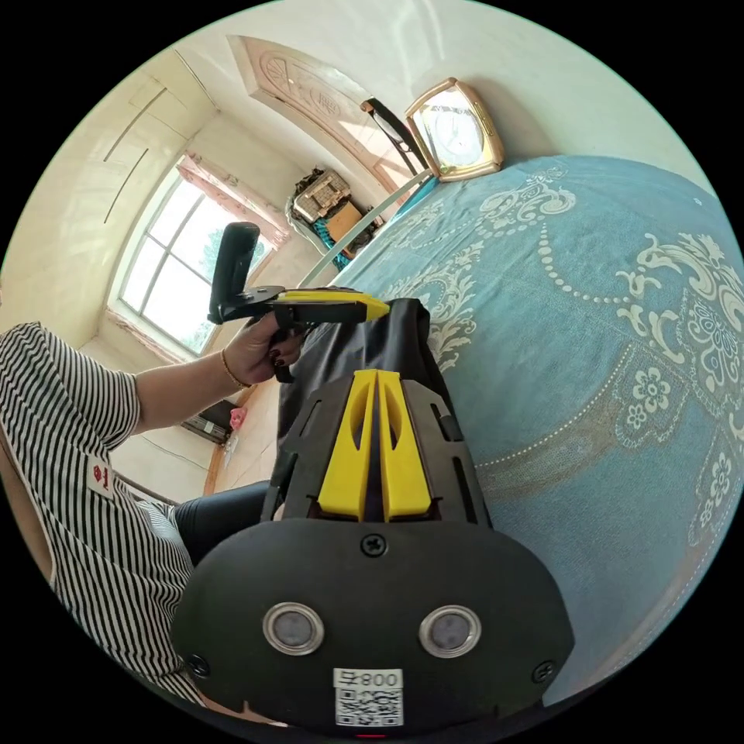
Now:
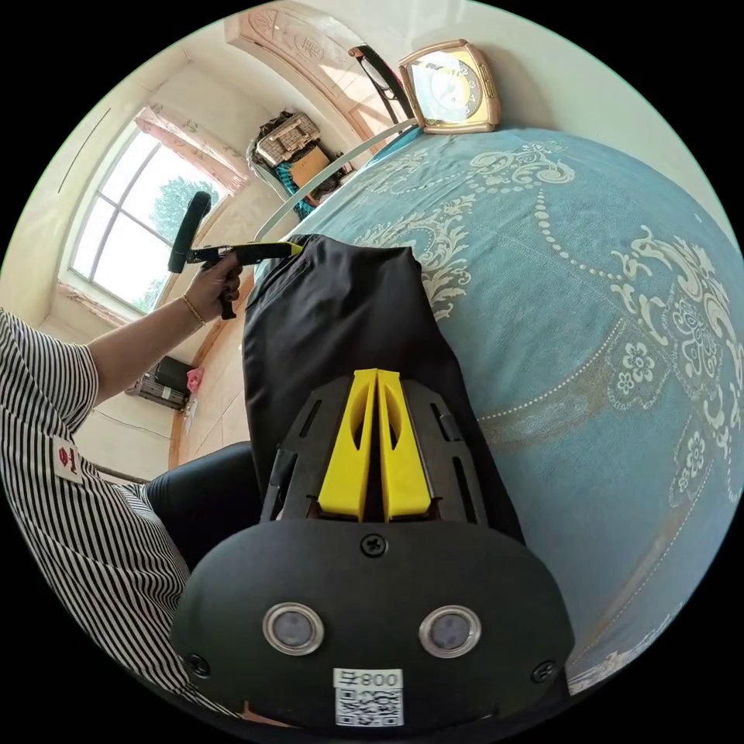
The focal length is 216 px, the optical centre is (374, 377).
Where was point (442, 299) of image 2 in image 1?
[450, 349]
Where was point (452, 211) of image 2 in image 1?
[462, 261]
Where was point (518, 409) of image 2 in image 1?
[517, 455]
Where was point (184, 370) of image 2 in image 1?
[228, 408]
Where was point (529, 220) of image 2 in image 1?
[533, 258]
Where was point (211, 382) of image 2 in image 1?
[253, 422]
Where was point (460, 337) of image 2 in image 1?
[464, 386]
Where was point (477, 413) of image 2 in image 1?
[476, 460]
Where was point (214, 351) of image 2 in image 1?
[258, 393]
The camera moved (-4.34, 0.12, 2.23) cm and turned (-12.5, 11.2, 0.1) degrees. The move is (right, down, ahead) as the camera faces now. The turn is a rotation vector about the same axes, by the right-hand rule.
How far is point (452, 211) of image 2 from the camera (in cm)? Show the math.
Match in image 1: (462, 261)
Lens distortion: too large to triangulate
Depth ~ 33.3 cm
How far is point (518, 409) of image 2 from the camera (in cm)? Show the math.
Match in image 1: (517, 455)
Lens distortion: too large to triangulate
Depth ~ 18.5 cm
